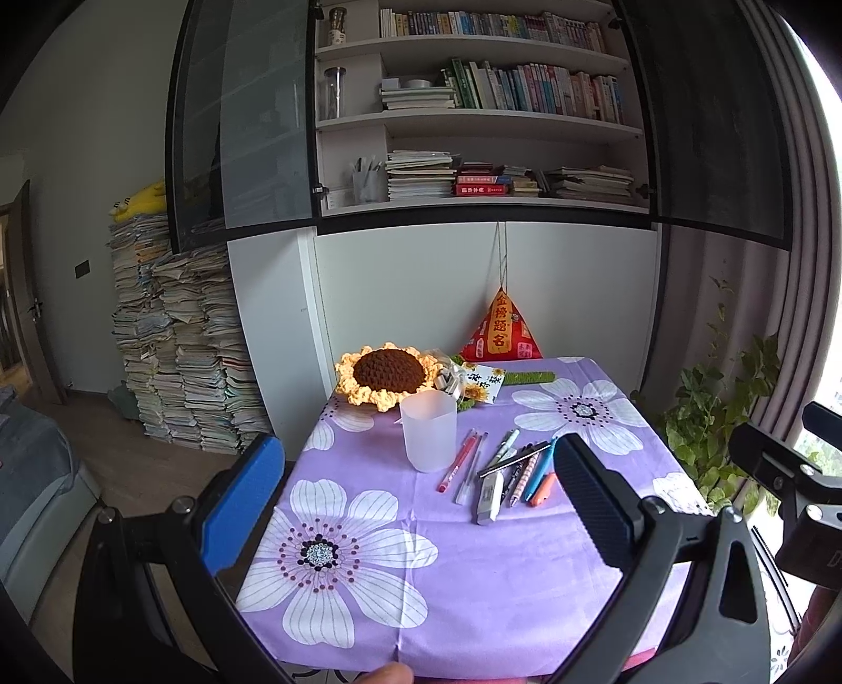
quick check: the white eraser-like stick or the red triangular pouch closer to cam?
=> the white eraser-like stick
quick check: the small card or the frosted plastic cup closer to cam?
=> the frosted plastic cup
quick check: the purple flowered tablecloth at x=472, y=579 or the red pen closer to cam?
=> the purple flowered tablecloth
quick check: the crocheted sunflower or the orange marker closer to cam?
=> the orange marker
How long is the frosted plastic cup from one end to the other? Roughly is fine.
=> 5 inches
